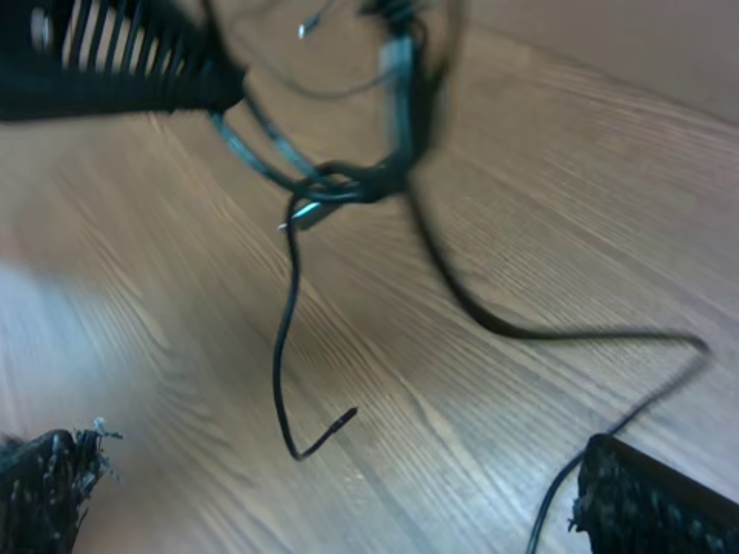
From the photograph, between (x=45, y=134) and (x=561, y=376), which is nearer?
(x=561, y=376)

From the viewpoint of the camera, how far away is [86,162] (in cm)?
76.9

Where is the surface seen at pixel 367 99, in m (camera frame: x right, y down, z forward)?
(-0.004, -0.226, 0.634)

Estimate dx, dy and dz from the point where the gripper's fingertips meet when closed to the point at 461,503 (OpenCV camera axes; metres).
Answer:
(0.076, 0.141, 0.295)

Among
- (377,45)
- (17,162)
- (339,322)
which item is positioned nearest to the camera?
(339,322)

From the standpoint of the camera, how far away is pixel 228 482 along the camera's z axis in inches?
17.85

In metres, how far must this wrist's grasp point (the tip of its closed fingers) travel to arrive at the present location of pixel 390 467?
0.346

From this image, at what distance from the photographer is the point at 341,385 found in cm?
46.4

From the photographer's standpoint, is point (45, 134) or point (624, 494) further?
point (45, 134)

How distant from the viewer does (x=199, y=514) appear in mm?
446

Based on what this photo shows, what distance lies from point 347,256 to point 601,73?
332 mm

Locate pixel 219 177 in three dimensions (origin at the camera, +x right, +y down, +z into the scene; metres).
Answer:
(-0.200, -0.132, 0.651)

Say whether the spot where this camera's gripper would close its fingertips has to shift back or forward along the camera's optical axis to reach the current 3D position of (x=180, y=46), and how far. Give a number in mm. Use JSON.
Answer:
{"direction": "forward", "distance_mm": 63}

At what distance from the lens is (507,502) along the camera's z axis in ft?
1.251

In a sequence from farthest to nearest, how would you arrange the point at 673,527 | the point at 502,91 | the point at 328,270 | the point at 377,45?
the point at 377,45 → the point at 502,91 → the point at 328,270 → the point at 673,527

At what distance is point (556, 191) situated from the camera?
492 mm

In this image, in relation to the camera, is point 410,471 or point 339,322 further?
point 339,322

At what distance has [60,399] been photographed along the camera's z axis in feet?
1.837

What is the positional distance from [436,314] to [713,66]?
0.320m

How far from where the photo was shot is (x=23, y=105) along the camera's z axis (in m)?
0.135

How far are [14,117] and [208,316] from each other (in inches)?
16.64

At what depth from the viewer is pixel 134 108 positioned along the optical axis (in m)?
0.154

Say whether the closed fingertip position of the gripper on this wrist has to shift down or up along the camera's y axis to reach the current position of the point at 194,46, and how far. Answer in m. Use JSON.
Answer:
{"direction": "up", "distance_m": 0.110}

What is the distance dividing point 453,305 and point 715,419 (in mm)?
210

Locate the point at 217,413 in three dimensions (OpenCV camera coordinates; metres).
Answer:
(-0.151, 0.136, 0.490)

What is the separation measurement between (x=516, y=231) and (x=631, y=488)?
0.421 metres

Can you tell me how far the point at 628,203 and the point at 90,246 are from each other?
0.656 meters
